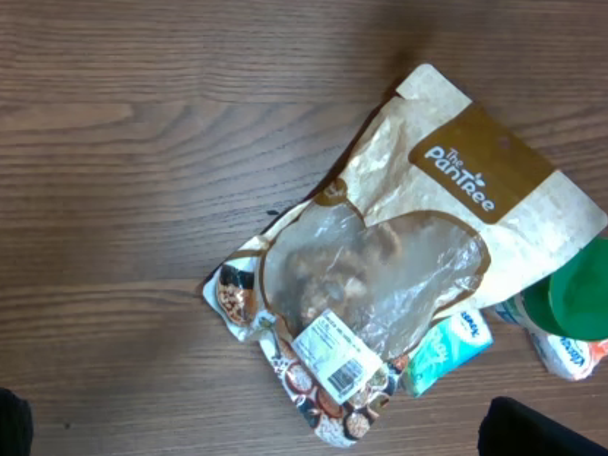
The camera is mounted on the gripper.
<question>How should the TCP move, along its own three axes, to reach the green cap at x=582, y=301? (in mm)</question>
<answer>right: 202, down: 83 and forward: 174</answer>
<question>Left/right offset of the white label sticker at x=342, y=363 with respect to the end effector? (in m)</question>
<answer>right: 0.056</answer>
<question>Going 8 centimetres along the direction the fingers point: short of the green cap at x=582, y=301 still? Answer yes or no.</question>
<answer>Yes</answer>
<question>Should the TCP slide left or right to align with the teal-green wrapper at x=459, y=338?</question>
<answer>right</answer>
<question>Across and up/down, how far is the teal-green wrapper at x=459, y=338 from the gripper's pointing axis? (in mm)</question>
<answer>right: 147 and down: 131</answer>
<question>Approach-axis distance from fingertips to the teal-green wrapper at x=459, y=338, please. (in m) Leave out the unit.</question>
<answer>0.202</answer>
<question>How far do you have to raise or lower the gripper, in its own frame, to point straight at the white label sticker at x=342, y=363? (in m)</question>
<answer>down: 0.119</answer>
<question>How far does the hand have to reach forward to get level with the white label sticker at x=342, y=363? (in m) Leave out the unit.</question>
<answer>0.161</answer>
